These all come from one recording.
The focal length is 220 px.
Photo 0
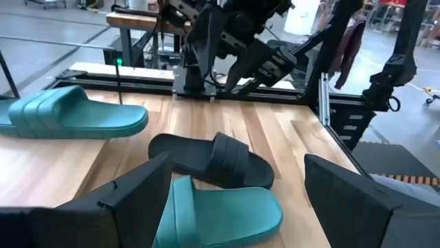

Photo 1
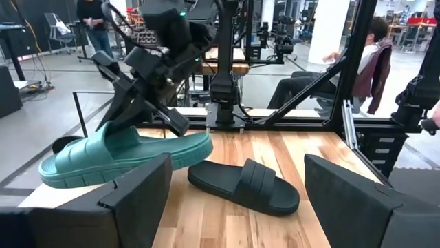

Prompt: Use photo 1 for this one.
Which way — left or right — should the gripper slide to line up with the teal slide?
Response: left

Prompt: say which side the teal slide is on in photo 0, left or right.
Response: left

